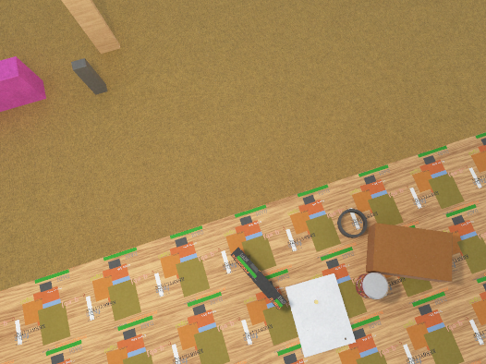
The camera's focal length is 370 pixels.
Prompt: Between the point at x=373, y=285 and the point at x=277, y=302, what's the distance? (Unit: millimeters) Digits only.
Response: 278

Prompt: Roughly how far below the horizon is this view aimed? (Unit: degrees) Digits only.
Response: 73

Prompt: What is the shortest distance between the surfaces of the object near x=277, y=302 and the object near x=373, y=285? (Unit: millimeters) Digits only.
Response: 217

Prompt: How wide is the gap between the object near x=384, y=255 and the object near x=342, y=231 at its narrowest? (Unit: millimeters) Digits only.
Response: 10

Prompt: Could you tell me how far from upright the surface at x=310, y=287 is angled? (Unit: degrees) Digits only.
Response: 90

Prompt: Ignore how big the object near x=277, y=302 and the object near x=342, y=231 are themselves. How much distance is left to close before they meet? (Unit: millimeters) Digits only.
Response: 273

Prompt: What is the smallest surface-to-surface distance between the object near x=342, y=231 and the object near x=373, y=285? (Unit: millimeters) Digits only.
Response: 114

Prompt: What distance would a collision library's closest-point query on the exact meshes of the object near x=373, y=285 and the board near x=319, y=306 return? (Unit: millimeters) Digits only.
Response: 49

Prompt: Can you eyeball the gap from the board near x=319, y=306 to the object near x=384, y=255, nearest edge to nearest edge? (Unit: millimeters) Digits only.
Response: 97

